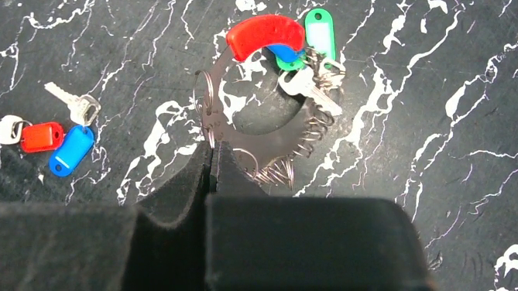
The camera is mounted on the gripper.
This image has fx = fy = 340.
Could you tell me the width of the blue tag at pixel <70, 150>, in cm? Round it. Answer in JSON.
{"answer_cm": 2}
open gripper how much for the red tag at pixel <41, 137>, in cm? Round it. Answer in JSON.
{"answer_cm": 2}
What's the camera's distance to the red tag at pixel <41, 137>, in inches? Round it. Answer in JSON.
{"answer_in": 11}
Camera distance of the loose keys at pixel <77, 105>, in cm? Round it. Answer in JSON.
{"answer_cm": 28}
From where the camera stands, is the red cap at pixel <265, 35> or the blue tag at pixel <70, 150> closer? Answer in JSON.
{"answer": "red cap"}
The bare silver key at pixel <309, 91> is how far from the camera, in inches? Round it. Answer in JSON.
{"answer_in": 10}
